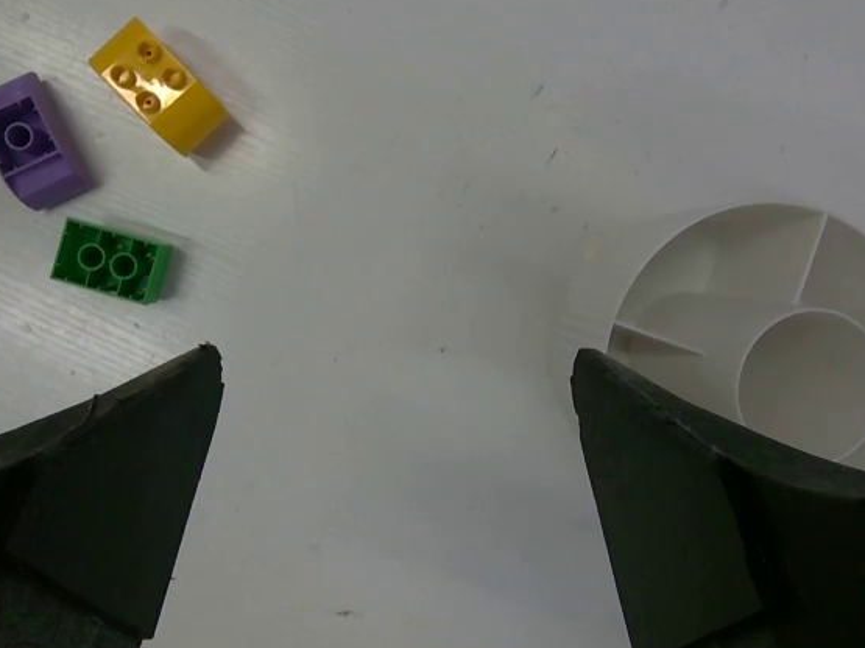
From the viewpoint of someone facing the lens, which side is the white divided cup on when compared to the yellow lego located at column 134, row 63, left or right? Left.
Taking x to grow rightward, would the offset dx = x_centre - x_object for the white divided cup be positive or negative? Negative.
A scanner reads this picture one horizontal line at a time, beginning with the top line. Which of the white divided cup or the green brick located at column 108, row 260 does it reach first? The green brick.
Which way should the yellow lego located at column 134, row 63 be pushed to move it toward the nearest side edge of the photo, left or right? Left.
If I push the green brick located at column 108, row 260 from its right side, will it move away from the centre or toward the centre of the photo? Away from the centre.
